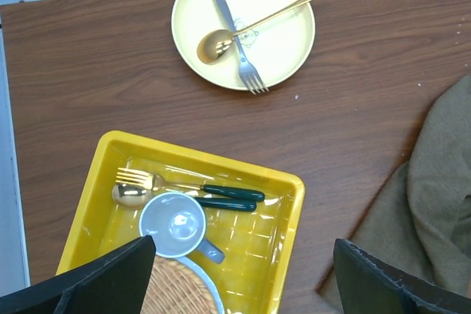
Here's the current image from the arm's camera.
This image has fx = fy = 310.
<question>In this image, how far are the gripper's fingertips from the cloth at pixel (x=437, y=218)? Report lengths in cm. Number only.</question>
<answer>36.9</answer>
<question>In this image, how far are the gripper's fingertips from the round pale-yellow plate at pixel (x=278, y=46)? Report lengths in cm. Number only.</question>
<answer>38.4</answer>
<question>In this image, how far are the gripper's fingertips from the gold spoon at pixel (x=215, y=44)? Report lengths in cm. Number only.</question>
<answer>37.2</answer>
